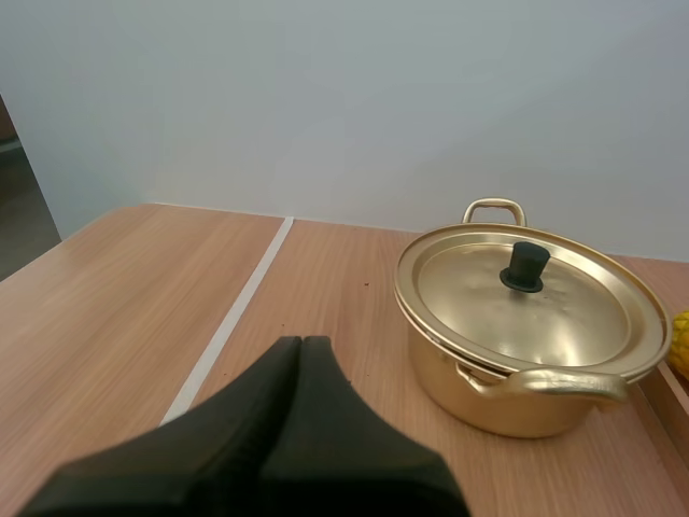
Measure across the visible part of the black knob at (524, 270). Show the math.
Physical size ~ 3.1 cm
Edge pixels: (518, 290), (533, 244)
Size in pixels = sqrt((533 - 518)**2 + (290 - 244)**2) = 48 px
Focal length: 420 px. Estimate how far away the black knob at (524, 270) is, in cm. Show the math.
Distance = focal length * physical size / size in pixels = 420 * 3.1 / 48 = 27.1 cm
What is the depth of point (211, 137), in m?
0.472
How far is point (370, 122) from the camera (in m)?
0.437
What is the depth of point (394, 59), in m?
0.402
